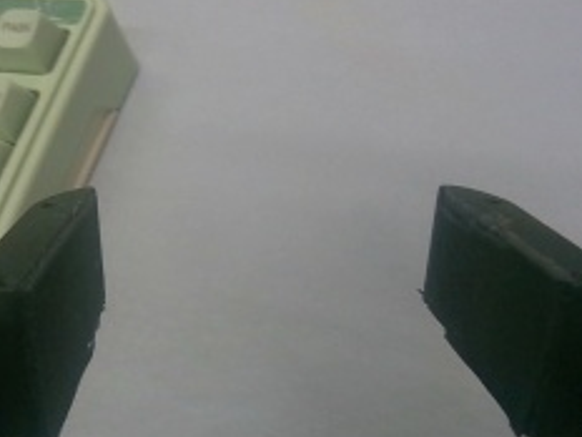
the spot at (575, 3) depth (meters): 0.216
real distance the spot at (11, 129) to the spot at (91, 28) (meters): 0.046
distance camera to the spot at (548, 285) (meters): 0.076
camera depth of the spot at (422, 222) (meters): 0.167
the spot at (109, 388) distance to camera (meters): 0.141
